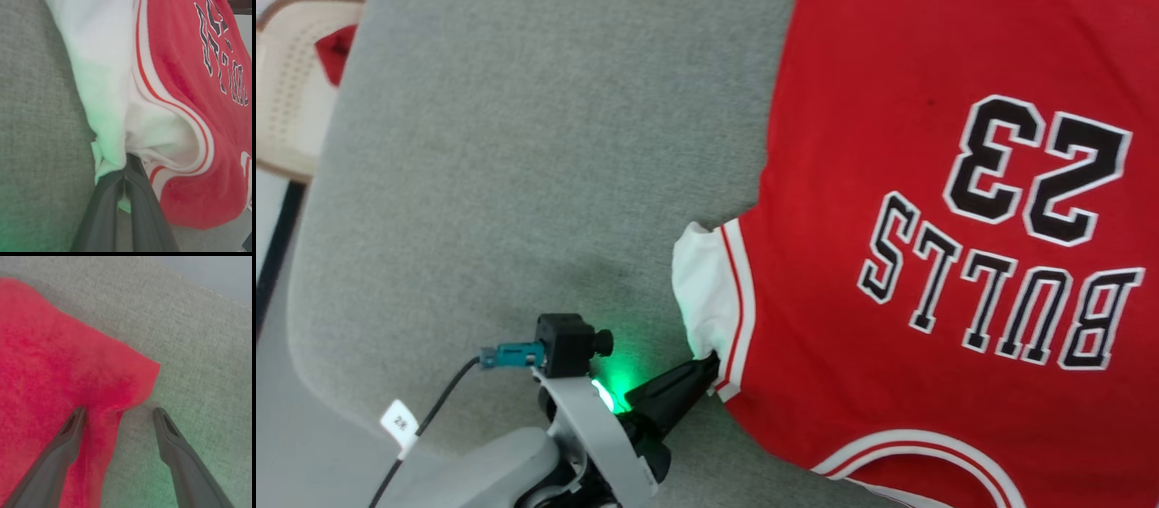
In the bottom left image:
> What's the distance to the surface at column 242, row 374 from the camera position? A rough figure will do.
12 centimeters
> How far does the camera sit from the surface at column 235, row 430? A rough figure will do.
12 centimeters
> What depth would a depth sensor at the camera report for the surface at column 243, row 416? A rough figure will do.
12 centimeters
